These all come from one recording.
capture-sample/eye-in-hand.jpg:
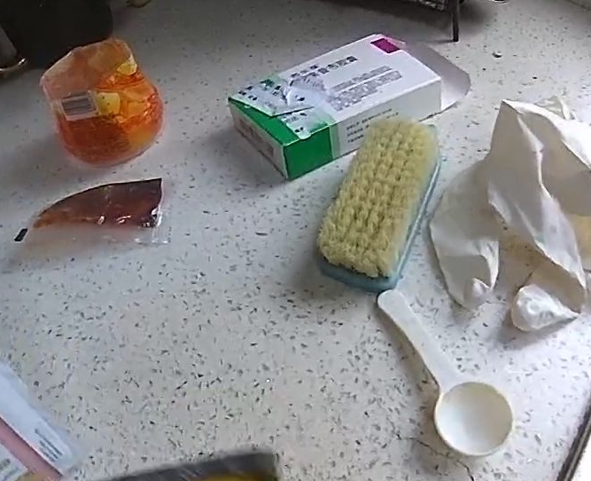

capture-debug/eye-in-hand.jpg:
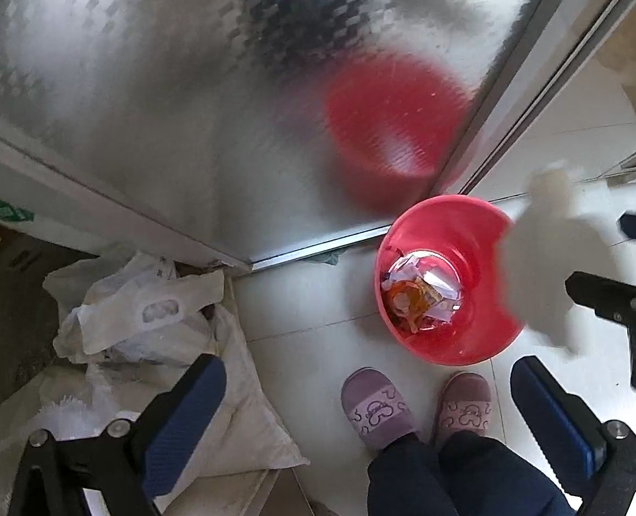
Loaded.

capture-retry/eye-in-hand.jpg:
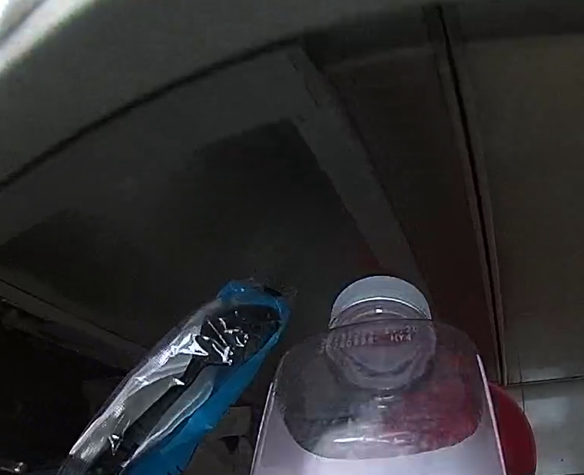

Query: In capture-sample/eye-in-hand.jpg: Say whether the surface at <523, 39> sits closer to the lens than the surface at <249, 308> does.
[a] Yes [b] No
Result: b
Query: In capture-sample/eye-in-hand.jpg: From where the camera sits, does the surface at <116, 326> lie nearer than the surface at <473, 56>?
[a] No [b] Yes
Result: b
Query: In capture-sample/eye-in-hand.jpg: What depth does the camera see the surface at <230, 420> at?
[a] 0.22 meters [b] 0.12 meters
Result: a
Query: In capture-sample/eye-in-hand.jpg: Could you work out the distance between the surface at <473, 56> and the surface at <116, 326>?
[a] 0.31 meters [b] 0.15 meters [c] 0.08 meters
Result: a
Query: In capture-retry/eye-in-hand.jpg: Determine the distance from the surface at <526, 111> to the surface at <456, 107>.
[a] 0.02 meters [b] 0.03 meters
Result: b
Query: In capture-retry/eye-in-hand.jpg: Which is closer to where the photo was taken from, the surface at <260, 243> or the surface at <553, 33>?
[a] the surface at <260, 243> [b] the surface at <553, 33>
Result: b
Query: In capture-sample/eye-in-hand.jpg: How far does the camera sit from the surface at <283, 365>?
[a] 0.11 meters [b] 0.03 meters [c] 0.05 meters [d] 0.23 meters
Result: d
